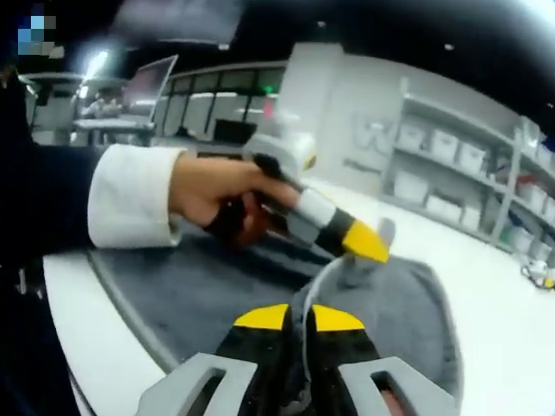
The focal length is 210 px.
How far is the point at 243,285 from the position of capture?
0.183m

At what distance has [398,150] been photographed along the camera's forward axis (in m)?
2.291

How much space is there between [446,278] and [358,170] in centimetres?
251.7

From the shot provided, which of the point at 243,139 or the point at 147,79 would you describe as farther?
the point at 243,139

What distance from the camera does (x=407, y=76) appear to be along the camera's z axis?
2.051 meters

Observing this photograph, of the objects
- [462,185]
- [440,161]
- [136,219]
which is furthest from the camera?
[462,185]

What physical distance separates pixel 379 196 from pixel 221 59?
413.2 centimetres

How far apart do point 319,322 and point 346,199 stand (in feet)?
2.493

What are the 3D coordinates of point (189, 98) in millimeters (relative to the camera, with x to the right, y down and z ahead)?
(-2157, -2617, 4294)

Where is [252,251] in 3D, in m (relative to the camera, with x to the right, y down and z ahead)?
(-0.030, 0.052, 0.246)

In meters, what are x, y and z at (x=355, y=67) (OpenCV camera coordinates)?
(1.050, -1.970, 2.335)

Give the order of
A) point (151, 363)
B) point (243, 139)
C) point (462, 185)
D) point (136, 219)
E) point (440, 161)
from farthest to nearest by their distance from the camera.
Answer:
point (243, 139) → point (462, 185) → point (440, 161) → point (136, 219) → point (151, 363)

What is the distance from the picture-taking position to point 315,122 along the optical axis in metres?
2.565

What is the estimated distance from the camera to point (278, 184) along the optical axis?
18.8cm

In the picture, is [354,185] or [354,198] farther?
[354,185]

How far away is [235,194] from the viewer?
19.4cm

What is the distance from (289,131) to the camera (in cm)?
21.5

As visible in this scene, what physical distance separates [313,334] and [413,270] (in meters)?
0.271

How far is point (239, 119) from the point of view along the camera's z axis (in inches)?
149.81

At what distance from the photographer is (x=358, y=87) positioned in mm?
2387

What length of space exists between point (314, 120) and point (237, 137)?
4.482ft

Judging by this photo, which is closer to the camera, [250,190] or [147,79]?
[250,190]

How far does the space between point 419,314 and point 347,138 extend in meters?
2.741
